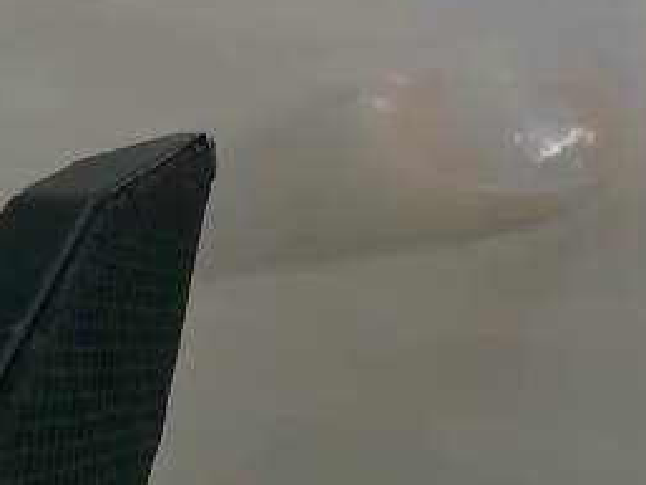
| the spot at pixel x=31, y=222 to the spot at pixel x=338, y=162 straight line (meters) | 0.197 |
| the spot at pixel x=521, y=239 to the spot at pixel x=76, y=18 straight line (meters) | 0.185 |
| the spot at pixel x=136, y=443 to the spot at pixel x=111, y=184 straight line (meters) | 0.021 |
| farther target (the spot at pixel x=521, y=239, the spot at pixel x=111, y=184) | spot at pixel x=521, y=239 |
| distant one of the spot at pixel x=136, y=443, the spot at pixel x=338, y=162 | spot at pixel x=338, y=162 |
